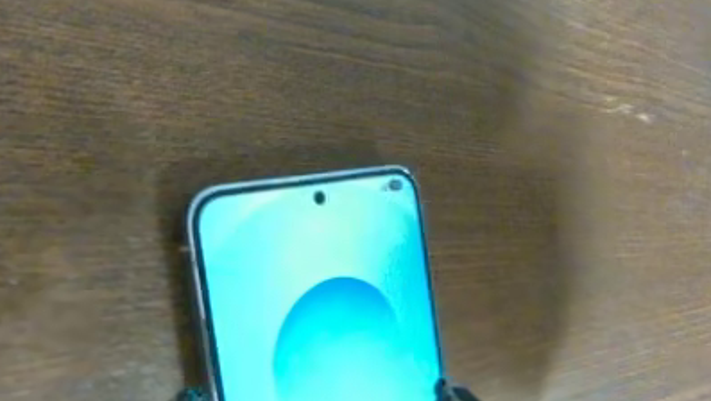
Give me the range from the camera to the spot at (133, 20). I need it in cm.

~13 centimetres

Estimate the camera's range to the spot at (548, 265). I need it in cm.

~23 centimetres

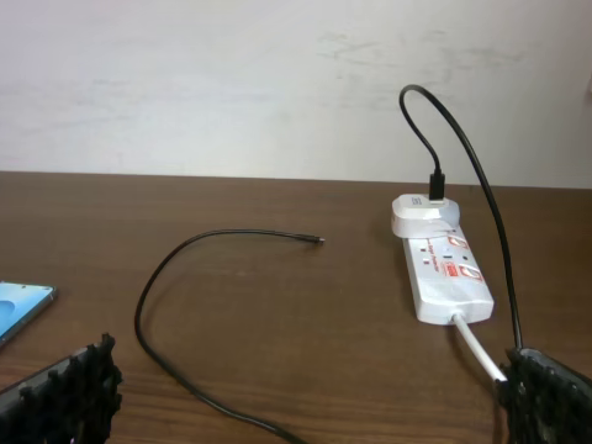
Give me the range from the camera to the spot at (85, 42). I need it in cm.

~57 centimetres

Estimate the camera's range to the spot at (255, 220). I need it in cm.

~52 centimetres

